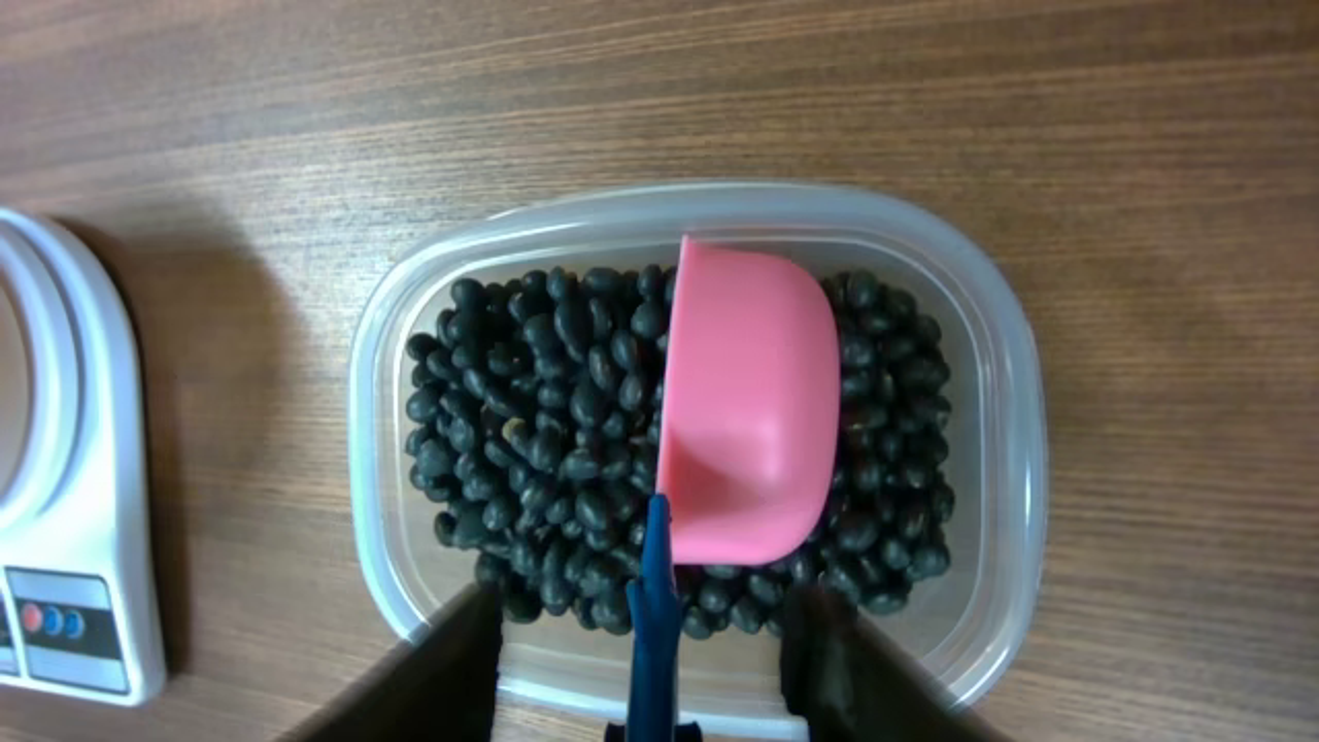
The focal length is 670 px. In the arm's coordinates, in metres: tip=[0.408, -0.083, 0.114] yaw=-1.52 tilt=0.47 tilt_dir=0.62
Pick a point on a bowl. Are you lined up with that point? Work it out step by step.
Bowl: pixel (835, 227)
Spot straight below the gripper: (703, 542)
Error right in the picture ≈ 0.024 m
Error up in the picture ≈ 0.062 m
Picture right, in the arm's axes = (cos(yaw), sin(yaw)) = (cos(-1.52), sin(-1.52)) = (0.051, -0.999)
Picture up, in the arm's axes = (-sin(yaw), cos(yaw)) = (0.999, 0.051)
Move = error right × picture right + error up × picture up = 0.024 × (0.051, -0.999) + 0.062 × (0.999, 0.051) = (0.063, -0.021) m
Goal = tip + move = (0.408, -0.083) + (0.063, -0.021) = (0.471, -0.104) m
Distance to move = √(0.063² + (-0.021)²) = 0.066 m
Lined up (within 0.02 m)? 0.066 ≥ 0.02, so no
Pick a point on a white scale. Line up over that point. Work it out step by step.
White scale: pixel (79, 625)
Spot straight below the gripper: (703, 542)
Error right in the picture ≈ -0.293 m
Error up in the picture ≈ -0.084 m
Picture right, in the arm's axes = (cos(yaw), sin(yaw)) = (cos(-1.52), sin(-1.52)) = (0.051, -0.999)
Picture up, in the arm's axes = (-sin(yaw), cos(yaw)) = (0.999, 0.051)
Move = error right × picture right + error up × picture up = -0.293 × (0.051, -0.999) + (-0.084) × (0.999, 0.051) = (-0.099, 0.288) m
Goal = tip + move = (0.408, -0.083) + (-0.099, 0.288) = (0.309, 0.205) m
Distance to move = √((-0.099)² + 0.288²) = 0.305 m
Lined up to begin with (within 0.02 m)? 0.305 ≥ 0.02, so no
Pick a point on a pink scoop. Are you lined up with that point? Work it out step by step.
Pink scoop: pixel (749, 435)
Spot straight below the gripper: (703, 542)
Error right in the picture ≈ 0.010 m
Error up in the picture ≈ 0.022 m
Picture right, in the arm's axes = (cos(yaw), sin(yaw)) = (cos(-1.52), sin(-1.52)) = (0.051, -0.999)
Picture up, in the arm's axes = (-sin(yaw), cos(yaw)) = (0.999, 0.051)
Move = error right × picture right + error up × picture up = 0.010 × (0.051, -0.999) + 0.022 × (0.999, 0.051) = (0.022, -0.009) m
Goal = tip + move = (0.408, -0.083) + (0.022, -0.009) = (0.430, -0.092) m
Distance to move = √(0.022² + (-0.009)²) = 0.024 m
Lined up (within 0.02 m)? 0.024 ≥ 0.02, so no
